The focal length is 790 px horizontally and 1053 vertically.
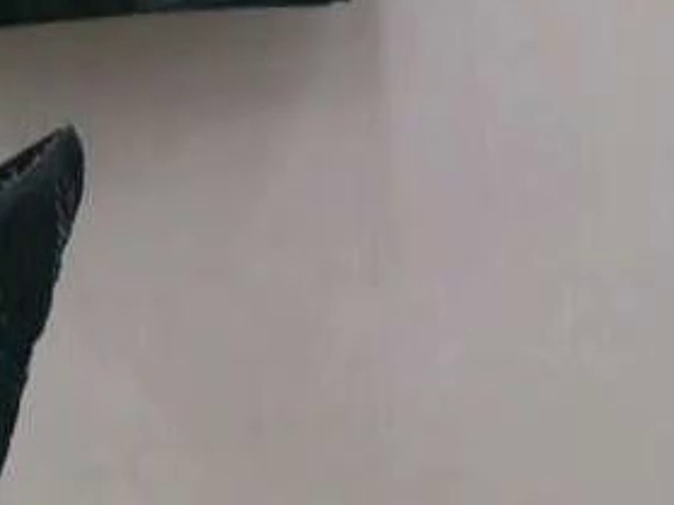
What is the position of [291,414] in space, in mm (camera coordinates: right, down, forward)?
(-27, 70, 469)

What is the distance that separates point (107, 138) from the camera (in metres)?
0.429

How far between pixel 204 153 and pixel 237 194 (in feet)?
0.080

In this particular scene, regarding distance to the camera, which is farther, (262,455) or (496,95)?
(262,455)

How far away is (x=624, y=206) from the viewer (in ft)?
1.263

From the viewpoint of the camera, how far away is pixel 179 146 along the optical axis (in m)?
0.422

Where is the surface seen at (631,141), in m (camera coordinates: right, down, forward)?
(0.141, -0.040, 0.373)

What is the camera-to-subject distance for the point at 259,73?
40.1 centimetres

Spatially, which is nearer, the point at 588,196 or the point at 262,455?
the point at 588,196

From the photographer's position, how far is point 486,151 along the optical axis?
1.272 ft

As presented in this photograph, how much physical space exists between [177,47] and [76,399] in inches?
7.42

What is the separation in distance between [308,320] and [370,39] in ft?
0.417

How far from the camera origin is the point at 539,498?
45.4cm

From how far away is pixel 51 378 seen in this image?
1.609ft

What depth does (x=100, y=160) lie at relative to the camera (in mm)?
434

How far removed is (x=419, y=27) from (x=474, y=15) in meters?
0.027

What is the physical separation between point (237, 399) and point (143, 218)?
0.099 m

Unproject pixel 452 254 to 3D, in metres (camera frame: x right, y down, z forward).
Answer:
(0.060, 0.000, 0.411)

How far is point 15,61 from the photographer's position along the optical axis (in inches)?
16.80

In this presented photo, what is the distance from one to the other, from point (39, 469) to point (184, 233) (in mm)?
172

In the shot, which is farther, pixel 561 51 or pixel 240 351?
pixel 240 351
